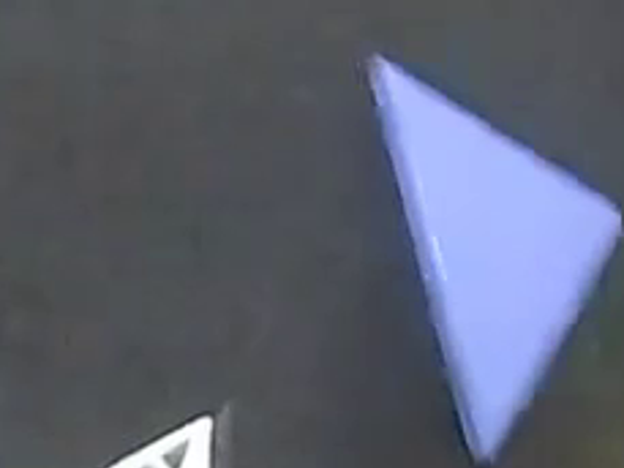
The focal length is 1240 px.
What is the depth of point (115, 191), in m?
0.193
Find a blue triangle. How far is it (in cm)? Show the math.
Position in the image: (513, 238)
Edges: (421, 263), (616, 211)
Span in the image = sqrt((616 - 421)^2 + (263 - 211)^2) = 202 px
Actual span: about 3.4 cm
Distance from the camera = focal length * actual span / span in the image = 1240 * 3.4 / 202 = 20.9 cm
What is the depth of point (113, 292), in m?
0.191
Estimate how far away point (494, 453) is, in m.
0.199
